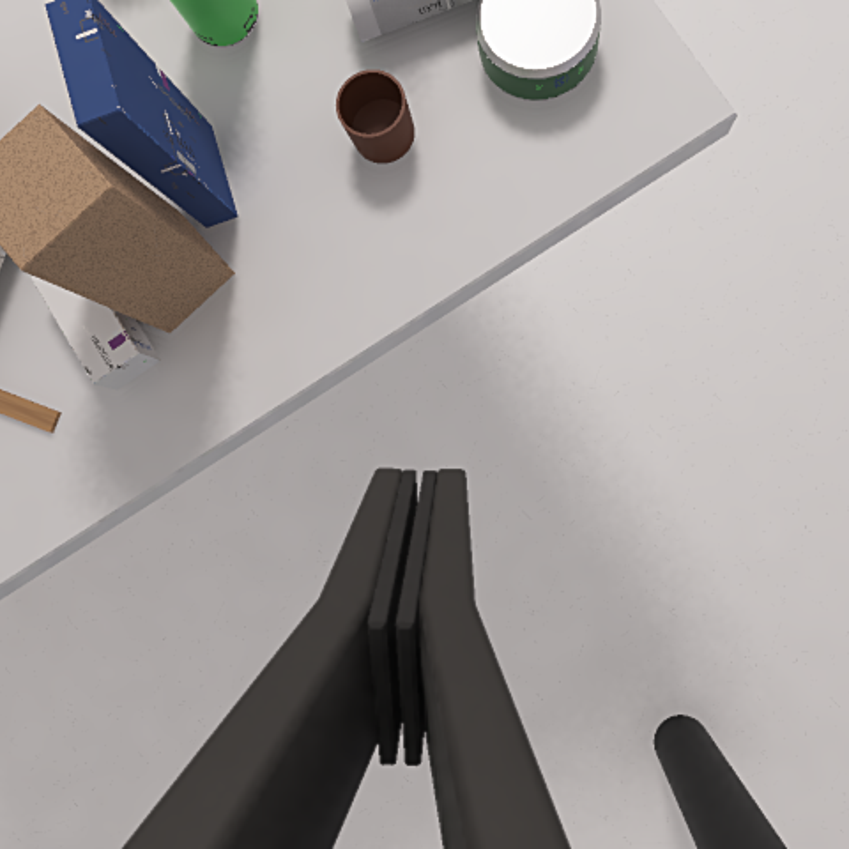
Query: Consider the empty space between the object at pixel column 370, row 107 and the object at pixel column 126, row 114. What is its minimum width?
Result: 9.6 centimetres
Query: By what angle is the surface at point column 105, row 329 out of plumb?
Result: 90°
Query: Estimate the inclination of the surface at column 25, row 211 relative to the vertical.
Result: 90°
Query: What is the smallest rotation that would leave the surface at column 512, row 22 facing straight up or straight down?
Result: 0°
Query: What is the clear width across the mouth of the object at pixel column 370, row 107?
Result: 4.3 centimetres
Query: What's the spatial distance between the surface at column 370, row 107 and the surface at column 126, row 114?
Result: 17.7 centimetres
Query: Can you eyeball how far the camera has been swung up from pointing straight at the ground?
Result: 11°
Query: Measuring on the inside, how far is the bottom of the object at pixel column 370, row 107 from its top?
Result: 3.1 centimetres
